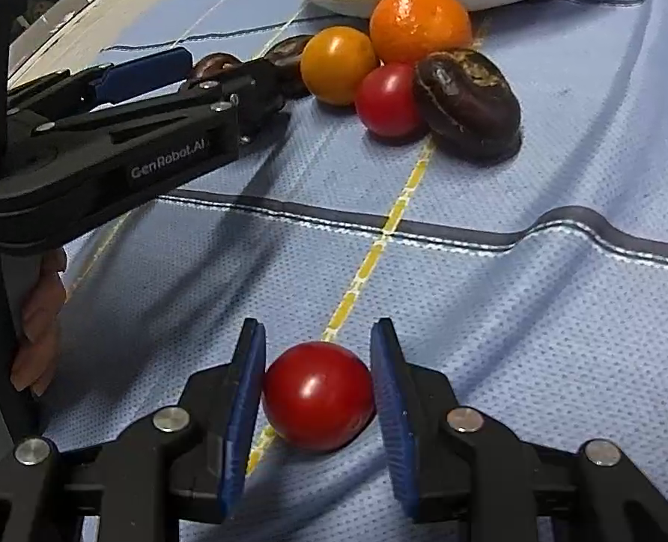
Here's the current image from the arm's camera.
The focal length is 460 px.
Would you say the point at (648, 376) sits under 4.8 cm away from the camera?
No.
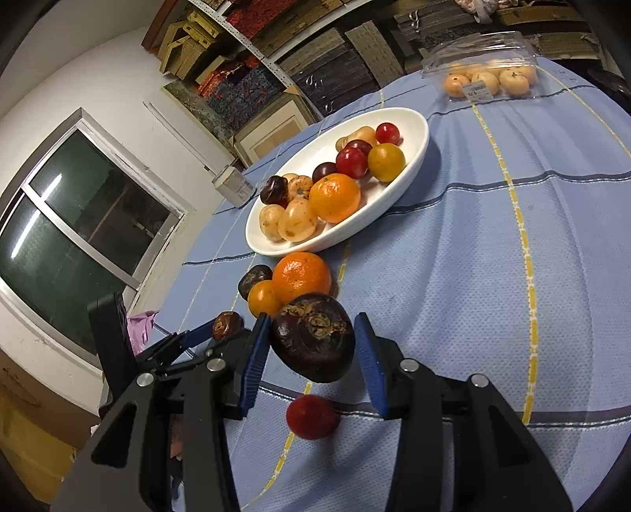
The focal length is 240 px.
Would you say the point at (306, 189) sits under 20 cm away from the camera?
No.
